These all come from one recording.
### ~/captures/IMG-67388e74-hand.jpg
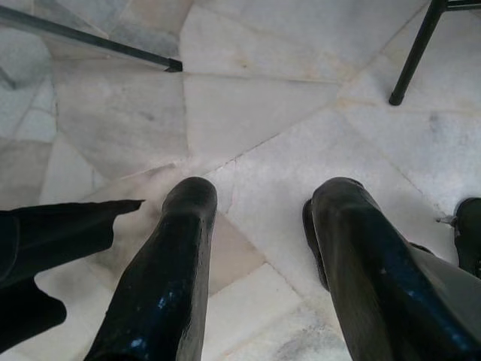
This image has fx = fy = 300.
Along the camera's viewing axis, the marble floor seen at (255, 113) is 24.4 inches out.
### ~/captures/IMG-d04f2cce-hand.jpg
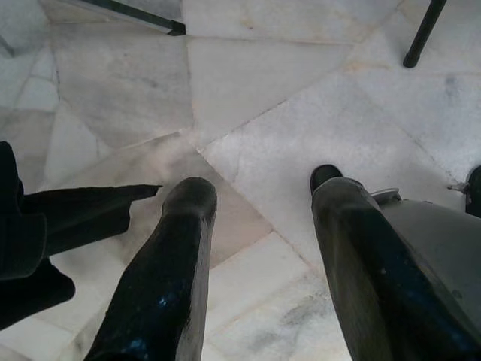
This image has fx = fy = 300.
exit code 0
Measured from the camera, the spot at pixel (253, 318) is 25.1 inches away.
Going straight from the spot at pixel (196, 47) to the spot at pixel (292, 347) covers 25.6 inches.
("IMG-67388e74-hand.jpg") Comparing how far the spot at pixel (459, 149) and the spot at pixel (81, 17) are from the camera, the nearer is the spot at pixel (459, 149).
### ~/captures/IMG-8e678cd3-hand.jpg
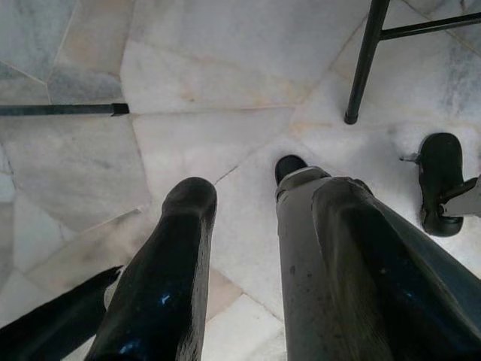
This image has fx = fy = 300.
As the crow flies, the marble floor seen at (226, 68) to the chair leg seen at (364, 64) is 10.2 inches.
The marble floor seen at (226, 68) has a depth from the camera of 22.8 inches.
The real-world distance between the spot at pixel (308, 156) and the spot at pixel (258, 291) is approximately 11.5 inches.
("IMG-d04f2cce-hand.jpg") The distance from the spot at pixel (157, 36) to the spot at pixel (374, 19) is 16.7 inches.
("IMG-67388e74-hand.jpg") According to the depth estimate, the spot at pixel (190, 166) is 25.1 inches from the camera.
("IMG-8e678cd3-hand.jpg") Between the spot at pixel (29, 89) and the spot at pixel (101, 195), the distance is 10.7 inches.
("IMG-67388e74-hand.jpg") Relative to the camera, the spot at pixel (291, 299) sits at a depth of 24.0 inches.
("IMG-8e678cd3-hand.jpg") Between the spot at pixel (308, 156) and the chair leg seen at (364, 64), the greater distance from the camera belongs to the spot at pixel (308, 156).
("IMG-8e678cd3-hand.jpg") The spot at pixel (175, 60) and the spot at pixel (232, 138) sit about 7.5 inches from each other.
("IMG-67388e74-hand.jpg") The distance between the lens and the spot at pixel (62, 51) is 26.7 inches.
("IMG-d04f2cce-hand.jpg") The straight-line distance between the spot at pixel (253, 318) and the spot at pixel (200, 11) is 25.2 inches.
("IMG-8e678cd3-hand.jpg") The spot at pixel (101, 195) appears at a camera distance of 25.3 inches.
